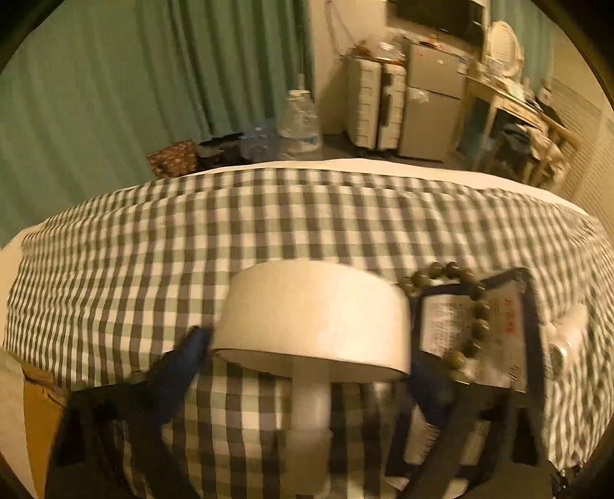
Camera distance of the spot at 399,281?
The spot at 399,281 sits about 14.3 cm away.

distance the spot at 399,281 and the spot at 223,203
It comes to 14.5 cm.

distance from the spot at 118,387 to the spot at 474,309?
Around 17.1 cm, point to point.

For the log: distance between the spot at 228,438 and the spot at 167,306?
Roughly 9.5 cm.

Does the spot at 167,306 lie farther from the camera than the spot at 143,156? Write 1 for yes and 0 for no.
0

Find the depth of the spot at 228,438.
Looks like 10.0 cm.

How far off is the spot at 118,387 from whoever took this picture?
Looks like 5.9 cm.

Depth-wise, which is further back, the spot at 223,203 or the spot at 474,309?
Probably the spot at 223,203.

